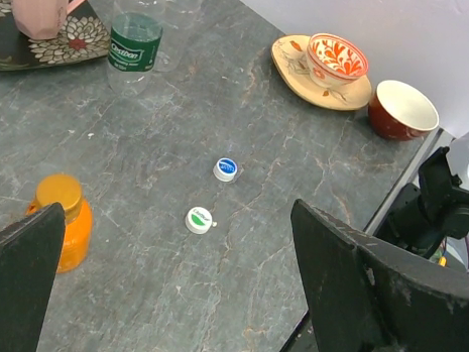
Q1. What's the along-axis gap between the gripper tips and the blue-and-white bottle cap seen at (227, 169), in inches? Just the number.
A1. 10.1

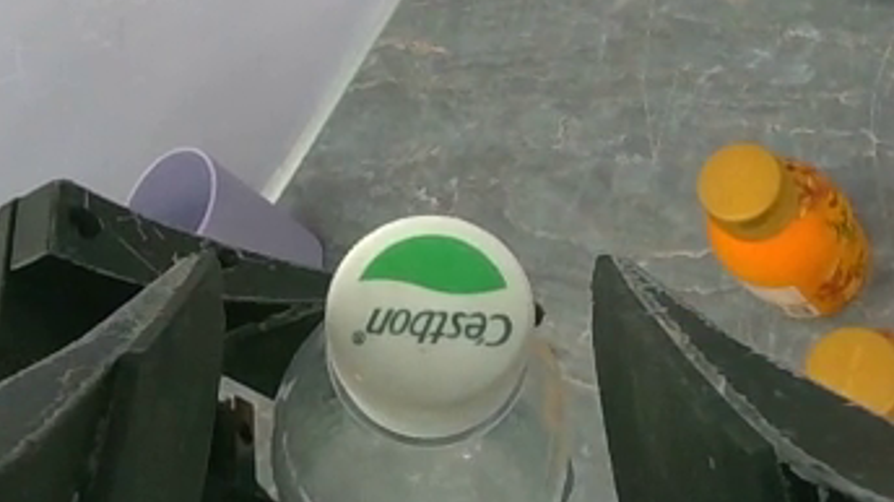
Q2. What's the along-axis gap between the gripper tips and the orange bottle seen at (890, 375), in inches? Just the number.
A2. 3.9

